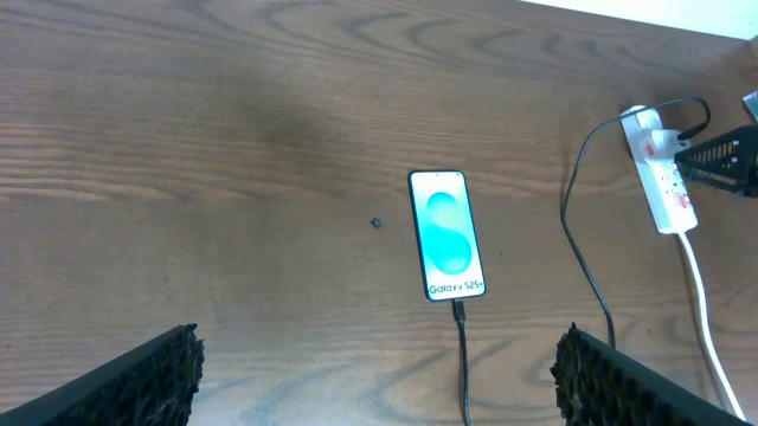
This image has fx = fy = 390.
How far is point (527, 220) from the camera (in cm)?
51.4
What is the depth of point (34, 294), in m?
0.34
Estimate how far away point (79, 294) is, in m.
0.35
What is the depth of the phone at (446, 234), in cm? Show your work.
Actual span ≈ 15.7 cm
Edges: (437, 170), (456, 297)
Apparent span = √((456 - 437)² + (297 - 170)²) = 128 px
Distance from the camera = focal length · actual span / apparent span = 390 · 15.7 / 128 = 47.8 cm
